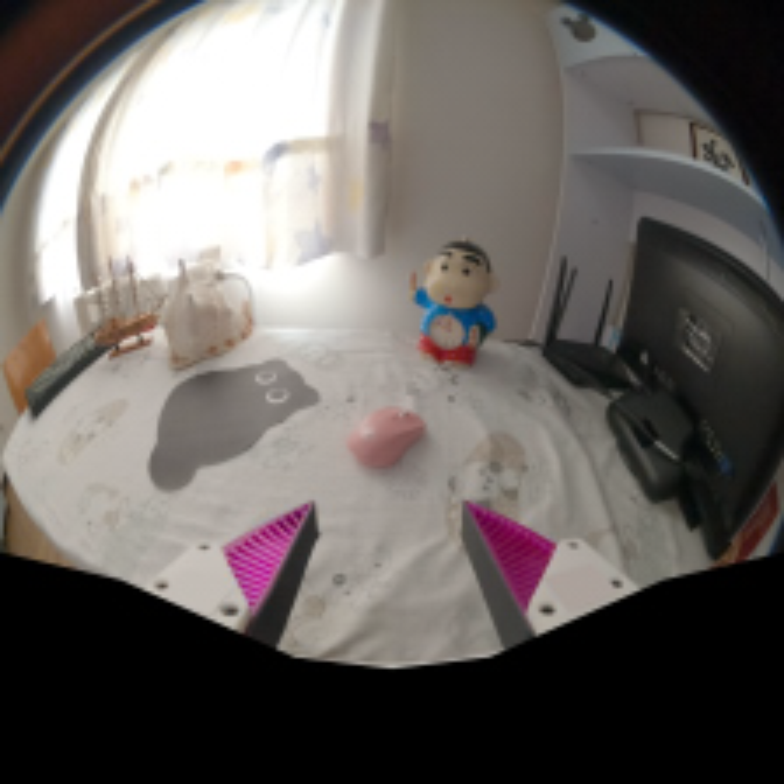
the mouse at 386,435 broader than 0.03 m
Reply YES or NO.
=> YES
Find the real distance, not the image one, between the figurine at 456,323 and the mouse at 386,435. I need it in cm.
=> 25.6
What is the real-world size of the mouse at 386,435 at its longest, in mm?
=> 91
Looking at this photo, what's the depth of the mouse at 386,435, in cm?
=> 36.1
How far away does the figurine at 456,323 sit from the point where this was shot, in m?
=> 0.513
